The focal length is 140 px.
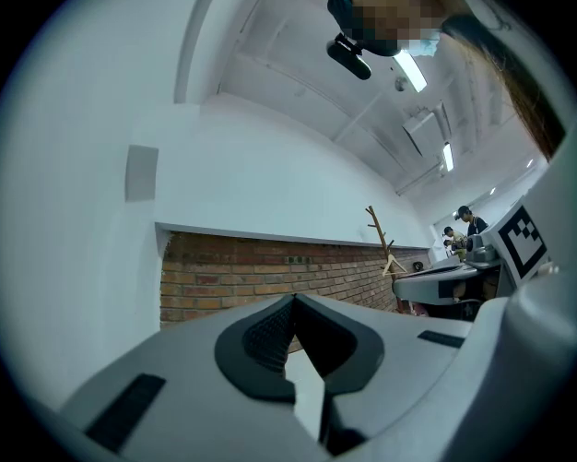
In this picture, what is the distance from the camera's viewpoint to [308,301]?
0.310 feet

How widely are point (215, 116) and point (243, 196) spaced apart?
2.849 feet

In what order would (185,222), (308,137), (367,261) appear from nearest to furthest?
(185,222)
(367,261)
(308,137)

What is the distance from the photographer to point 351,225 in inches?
45.38

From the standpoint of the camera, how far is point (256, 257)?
78.8 centimetres

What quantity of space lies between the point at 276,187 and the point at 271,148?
1.439ft

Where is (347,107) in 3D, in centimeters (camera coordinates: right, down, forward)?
(79.6, -165.6, 140.4)

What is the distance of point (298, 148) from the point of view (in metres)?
1.27

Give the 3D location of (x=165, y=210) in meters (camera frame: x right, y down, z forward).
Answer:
(-0.541, -0.086, 0.494)

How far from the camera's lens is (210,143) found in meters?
0.76

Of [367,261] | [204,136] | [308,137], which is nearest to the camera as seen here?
[204,136]

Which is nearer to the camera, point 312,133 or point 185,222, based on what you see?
point 185,222

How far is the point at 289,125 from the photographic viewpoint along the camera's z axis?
4.700ft

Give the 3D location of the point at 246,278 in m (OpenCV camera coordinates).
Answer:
(-0.225, 0.254, 0.714)

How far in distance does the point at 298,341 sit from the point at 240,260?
0.57 metres

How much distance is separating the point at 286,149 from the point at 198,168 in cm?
78.4

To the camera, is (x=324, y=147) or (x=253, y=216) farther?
(x=324, y=147)

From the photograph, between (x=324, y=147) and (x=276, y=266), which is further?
(x=324, y=147)

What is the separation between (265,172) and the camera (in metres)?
0.89

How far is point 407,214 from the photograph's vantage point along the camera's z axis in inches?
107.29

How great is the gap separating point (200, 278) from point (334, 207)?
1052mm

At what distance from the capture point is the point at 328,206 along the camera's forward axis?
109.1 centimetres

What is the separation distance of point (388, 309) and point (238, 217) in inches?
64.46
